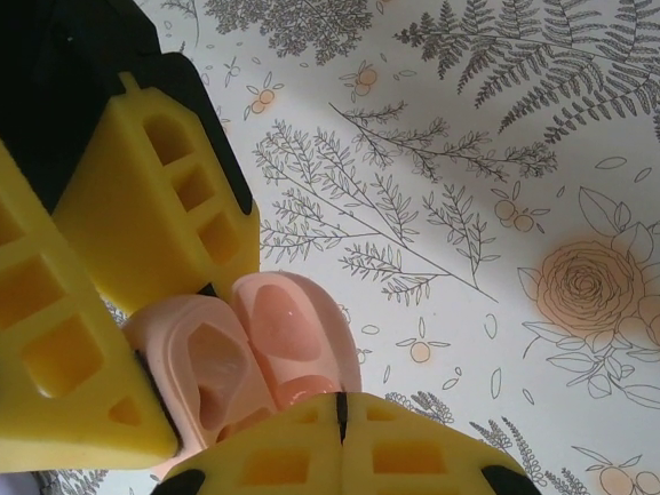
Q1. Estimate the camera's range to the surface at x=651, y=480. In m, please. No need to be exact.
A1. 0.17 meters.

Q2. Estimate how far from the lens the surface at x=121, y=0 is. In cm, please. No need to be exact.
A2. 9 centimeters.

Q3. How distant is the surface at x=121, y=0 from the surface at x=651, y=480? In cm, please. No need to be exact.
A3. 23 centimeters.

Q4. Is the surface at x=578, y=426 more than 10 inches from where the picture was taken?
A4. No.

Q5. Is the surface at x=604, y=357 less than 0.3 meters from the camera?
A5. Yes.

